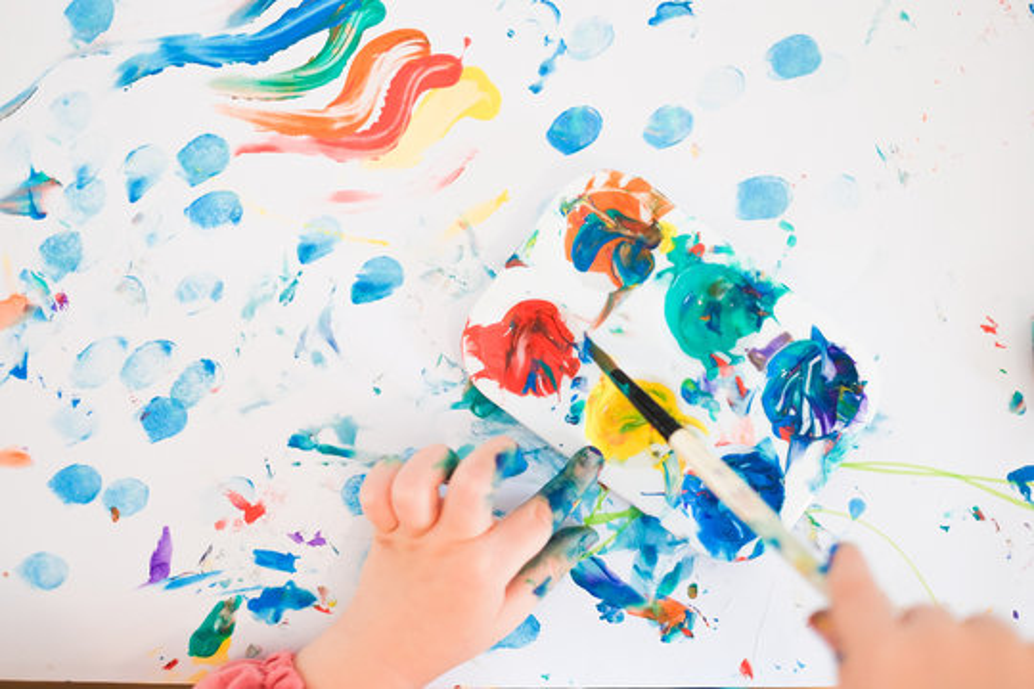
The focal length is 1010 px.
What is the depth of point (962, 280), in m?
0.37
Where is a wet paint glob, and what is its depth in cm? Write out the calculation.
Location: (525, 349)
Edge pixels: (464, 345), (577, 355)
Apparent span = √((577 − 464)² + (355 − 345)²) = 113 px
True span ≈ 4.0 cm
Distance from the camera = focal length × true span ÷ apparent span = 1010 × 4.0 ÷ 113 = 35.8 cm
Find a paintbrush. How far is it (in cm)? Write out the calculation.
Location: (717, 475)
Edge pixels: (586, 335), (828, 596)
Apparent span = √((828 − 586)² + (596 − 335)²) = 356 px
True span ≈ 10.9 cm
Distance from the camera = focal length × true span ÷ apparent span = 1010 × 10.9 ÷ 356 = 30.9 cm
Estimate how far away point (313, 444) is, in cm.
37.3
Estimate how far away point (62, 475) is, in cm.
37.2
